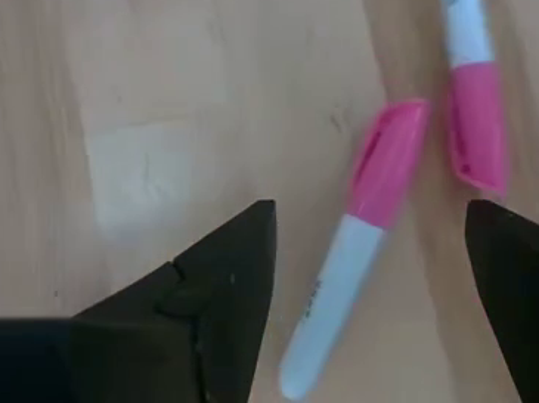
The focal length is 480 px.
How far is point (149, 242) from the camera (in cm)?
13.5
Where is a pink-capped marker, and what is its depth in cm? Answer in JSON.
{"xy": [386, 161], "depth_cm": 13.6}
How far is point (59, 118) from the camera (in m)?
0.135
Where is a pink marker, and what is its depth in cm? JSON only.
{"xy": [479, 136], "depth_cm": 13.8}
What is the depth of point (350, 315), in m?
0.138
